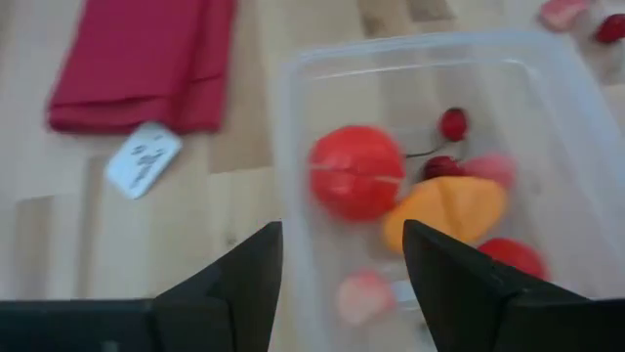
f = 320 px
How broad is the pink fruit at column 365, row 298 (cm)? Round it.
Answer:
3
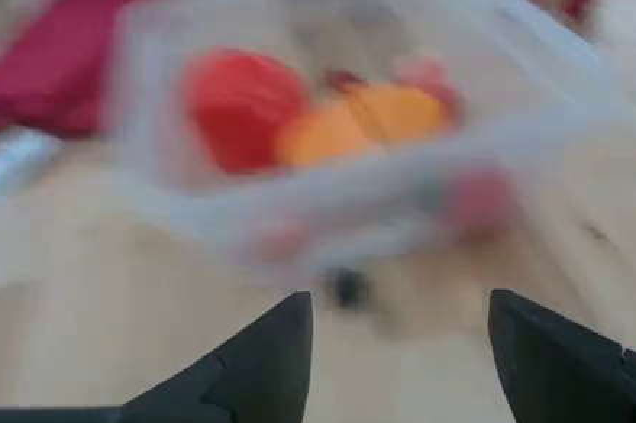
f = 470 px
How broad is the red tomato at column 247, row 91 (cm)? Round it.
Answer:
5
